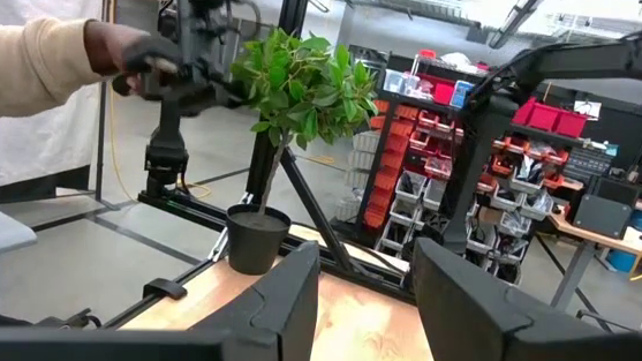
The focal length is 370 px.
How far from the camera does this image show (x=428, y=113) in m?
2.607

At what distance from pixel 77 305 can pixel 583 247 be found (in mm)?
2859

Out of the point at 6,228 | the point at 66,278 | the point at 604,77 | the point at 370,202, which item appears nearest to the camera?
the point at 604,77

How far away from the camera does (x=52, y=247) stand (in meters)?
2.118

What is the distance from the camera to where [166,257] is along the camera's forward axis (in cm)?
229.2

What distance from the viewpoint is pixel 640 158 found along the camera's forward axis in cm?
386.7

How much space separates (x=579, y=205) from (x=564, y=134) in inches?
16.48

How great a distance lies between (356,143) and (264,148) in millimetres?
2460

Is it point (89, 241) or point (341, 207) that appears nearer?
point (89, 241)

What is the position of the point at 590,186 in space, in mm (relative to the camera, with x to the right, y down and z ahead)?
(1545, 33, 2052)

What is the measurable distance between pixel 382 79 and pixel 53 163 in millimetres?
2438

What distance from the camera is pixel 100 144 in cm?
254.9

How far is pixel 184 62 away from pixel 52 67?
0.517 feet

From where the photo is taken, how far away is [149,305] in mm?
530

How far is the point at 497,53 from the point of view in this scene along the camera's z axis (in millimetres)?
4691

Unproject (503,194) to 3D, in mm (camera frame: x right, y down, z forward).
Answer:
(1082, 82, 2149)

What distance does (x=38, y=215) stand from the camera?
2.418 metres

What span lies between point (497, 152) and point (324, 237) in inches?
71.31

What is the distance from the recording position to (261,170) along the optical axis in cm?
73.3

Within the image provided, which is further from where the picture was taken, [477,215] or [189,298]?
[477,215]

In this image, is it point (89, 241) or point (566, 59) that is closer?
point (566, 59)

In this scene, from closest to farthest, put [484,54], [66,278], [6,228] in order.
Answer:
[6,228] < [66,278] < [484,54]

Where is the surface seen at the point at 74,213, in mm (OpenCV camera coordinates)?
(-1709, 232, 2546)
